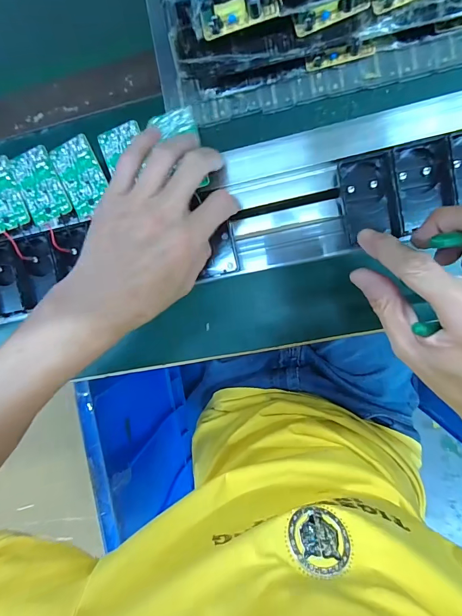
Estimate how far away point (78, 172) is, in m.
0.303
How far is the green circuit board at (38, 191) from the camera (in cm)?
31.4
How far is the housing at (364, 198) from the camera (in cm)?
30.1
